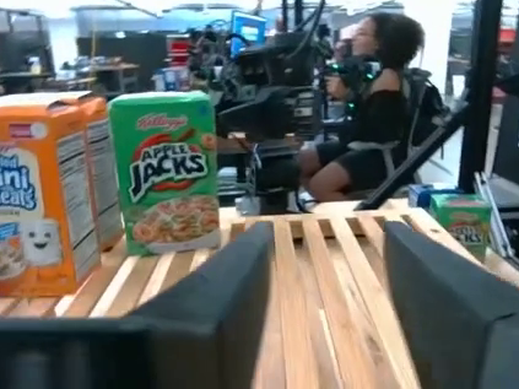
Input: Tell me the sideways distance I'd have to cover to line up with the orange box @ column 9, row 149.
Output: Probably 0.185 metres left.
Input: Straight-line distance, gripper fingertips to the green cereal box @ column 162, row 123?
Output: About 0.221 metres from the green cereal box @ column 162, row 123.
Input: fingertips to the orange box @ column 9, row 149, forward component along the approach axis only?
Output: That'd be 0.131 metres.
